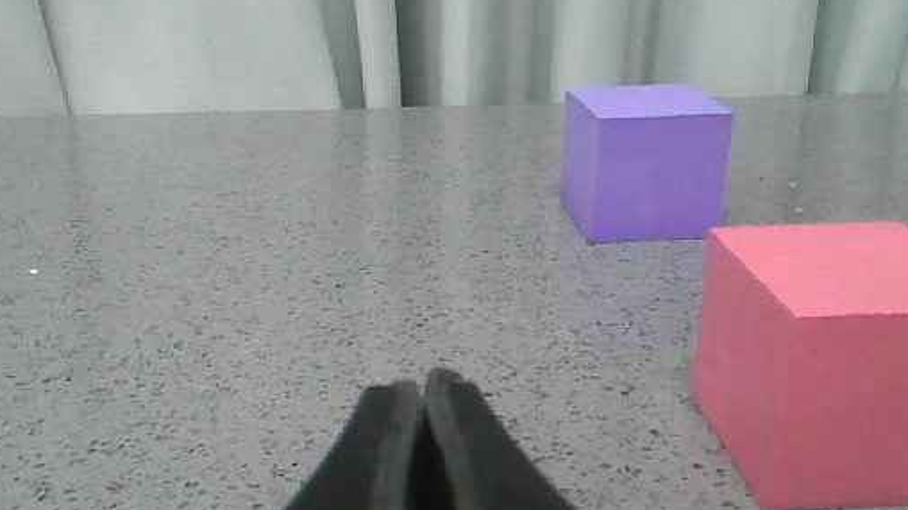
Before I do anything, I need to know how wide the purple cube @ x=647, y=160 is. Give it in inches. 3.2
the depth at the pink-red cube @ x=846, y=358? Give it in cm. 21.6
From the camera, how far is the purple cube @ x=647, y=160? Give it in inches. 15.3
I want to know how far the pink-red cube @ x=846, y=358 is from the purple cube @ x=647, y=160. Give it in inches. 7.3
